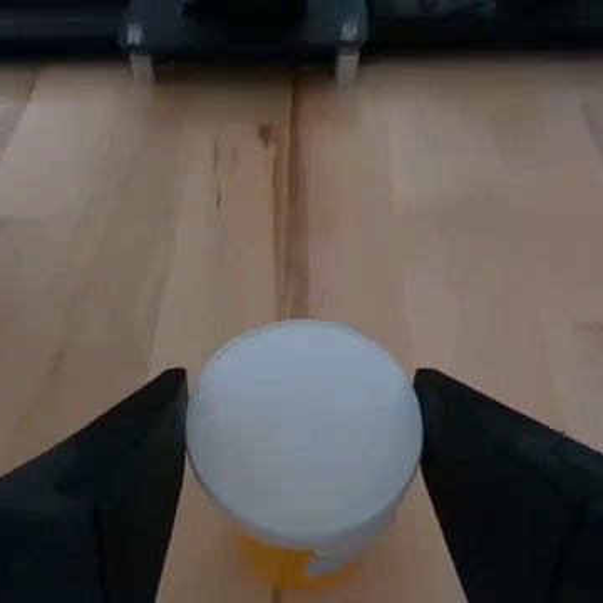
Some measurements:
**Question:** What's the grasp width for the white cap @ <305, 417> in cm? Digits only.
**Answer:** 4.3

